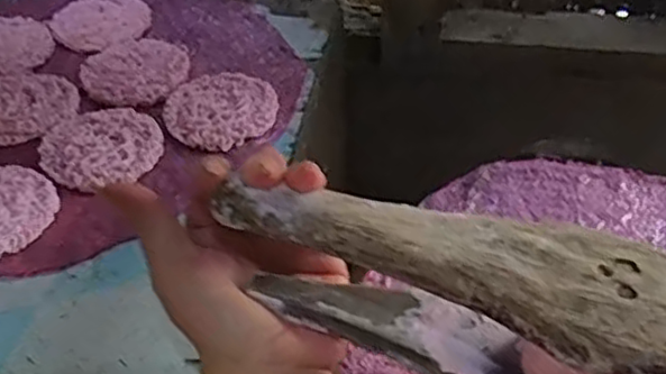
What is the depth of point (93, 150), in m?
0.491
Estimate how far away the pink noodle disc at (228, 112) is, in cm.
52.0
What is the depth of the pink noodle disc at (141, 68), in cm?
55.2
